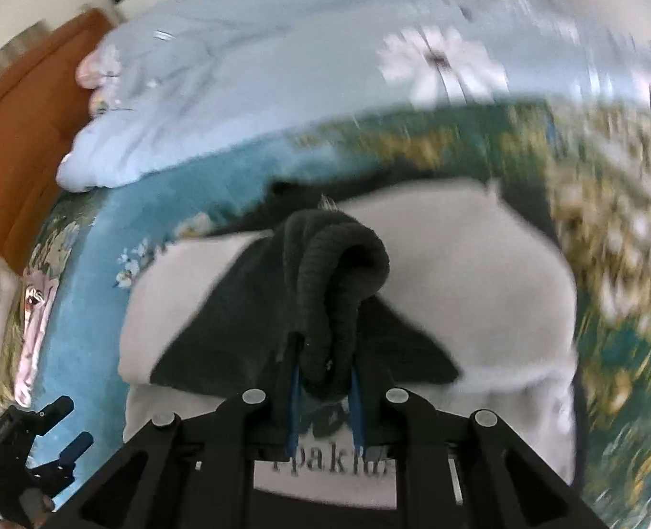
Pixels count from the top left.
In this photo, does the spot at pixel (403, 432) lie less than 28 millimeters from the point the shot was taken from?
A) Yes B) No

B)

I need the depth offset of the spot at pixel (524, 354) relative to the spot at pixel (331, 318), please.
A) 51 millimeters B) 78 millimeters C) 22 millimeters D) 34 millimeters

D)

Is the distance from the camera to the spot at pixel (91, 226) greater than the distance to the spot at pixel (94, 260)?
A) No B) Yes

B)

